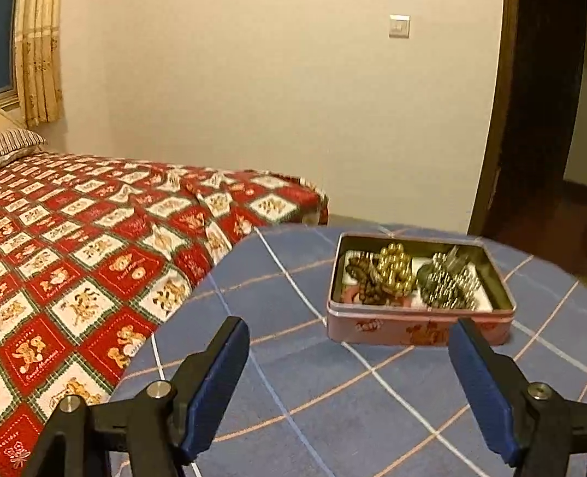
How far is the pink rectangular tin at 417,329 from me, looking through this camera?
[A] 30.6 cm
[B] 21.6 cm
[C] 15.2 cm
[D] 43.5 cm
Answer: A
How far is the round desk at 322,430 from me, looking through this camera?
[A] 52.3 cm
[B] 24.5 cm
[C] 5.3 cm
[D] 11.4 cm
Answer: B
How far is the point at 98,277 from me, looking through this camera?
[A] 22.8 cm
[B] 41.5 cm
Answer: B
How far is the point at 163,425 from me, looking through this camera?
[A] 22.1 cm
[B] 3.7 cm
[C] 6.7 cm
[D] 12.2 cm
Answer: C
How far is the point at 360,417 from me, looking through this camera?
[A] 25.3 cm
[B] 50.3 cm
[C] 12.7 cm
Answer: A
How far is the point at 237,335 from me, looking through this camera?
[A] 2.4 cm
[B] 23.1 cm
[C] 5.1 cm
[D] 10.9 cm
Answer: D
